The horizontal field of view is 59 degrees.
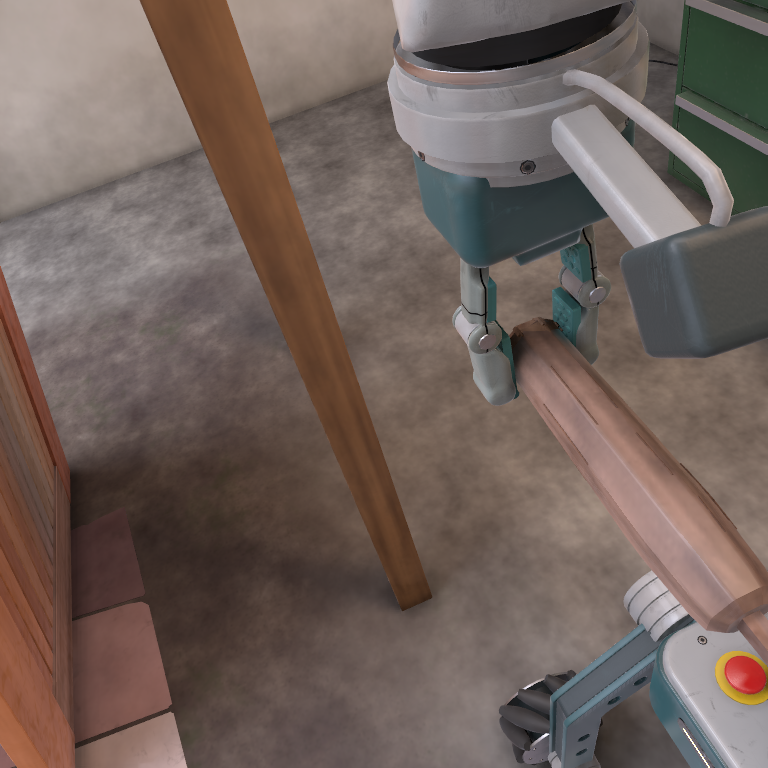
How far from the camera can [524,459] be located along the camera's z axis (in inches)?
54.51

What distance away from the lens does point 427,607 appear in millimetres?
1214

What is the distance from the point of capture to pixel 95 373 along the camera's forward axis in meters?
1.867

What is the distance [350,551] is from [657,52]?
2.155 m

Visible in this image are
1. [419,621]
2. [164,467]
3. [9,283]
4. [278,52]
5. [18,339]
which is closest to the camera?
[419,621]

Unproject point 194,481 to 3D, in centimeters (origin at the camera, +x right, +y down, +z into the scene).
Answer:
(-42.3, 21.8, 152.8)

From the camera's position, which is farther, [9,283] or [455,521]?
[9,283]

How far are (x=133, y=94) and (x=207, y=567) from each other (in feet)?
6.224

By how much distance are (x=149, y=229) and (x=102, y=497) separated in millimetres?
1129

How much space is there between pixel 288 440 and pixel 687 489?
1.387m

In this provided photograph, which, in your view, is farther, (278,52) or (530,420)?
(278,52)

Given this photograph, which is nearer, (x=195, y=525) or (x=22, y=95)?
(x=195, y=525)

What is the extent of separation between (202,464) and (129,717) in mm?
542

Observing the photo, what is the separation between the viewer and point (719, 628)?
19.0 cm

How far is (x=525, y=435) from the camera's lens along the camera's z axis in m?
1.425

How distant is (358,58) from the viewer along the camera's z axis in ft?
8.789

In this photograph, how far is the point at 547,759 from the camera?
3.273 ft

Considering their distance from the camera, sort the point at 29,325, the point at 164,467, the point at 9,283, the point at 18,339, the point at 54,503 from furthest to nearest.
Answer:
the point at 9,283
the point at 29,325
the point at 164,467
the point at 54,503
the point at 18,339

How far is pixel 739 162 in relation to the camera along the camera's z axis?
1.656 m

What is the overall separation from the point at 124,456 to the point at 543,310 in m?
1.067

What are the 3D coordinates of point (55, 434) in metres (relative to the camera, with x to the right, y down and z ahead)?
(-0.731, 0.112, 1.521)

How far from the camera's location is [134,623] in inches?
51.71

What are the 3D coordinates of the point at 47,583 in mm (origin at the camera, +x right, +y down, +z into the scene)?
(-597, 354, 1213)
